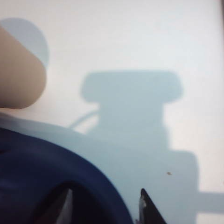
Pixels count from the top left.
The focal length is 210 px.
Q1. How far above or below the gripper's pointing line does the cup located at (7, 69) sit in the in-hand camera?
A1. 1.4 inches up

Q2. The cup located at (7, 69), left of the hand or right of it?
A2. left

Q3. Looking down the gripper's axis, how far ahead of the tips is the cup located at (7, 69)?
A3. around 2.3 inches

